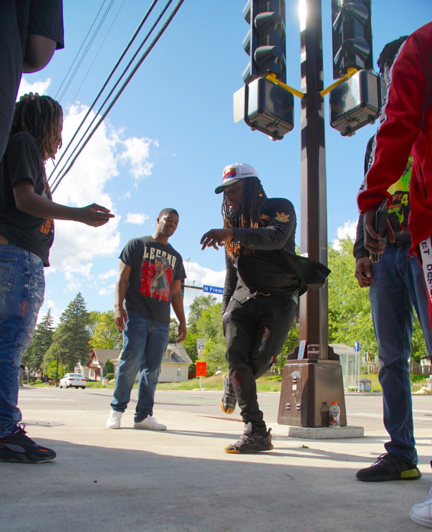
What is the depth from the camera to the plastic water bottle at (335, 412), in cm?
399.4
